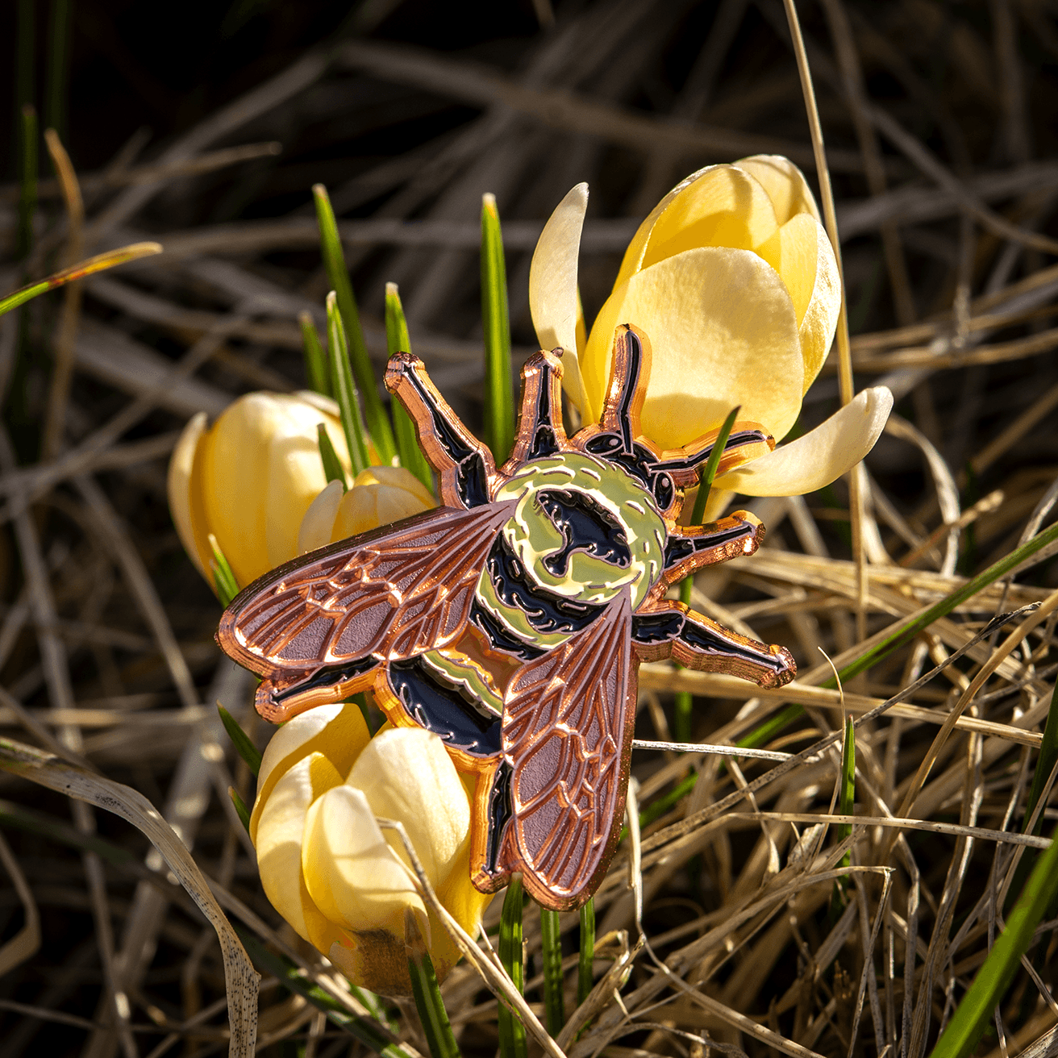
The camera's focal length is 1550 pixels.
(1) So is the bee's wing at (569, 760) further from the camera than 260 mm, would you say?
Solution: no
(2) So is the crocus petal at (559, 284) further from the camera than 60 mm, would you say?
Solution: yes
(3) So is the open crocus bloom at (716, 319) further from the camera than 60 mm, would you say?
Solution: yes
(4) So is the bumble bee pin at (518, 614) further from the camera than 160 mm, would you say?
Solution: no
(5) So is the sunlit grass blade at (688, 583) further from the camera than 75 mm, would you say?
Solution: yes
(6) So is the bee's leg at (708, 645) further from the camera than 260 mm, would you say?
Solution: no
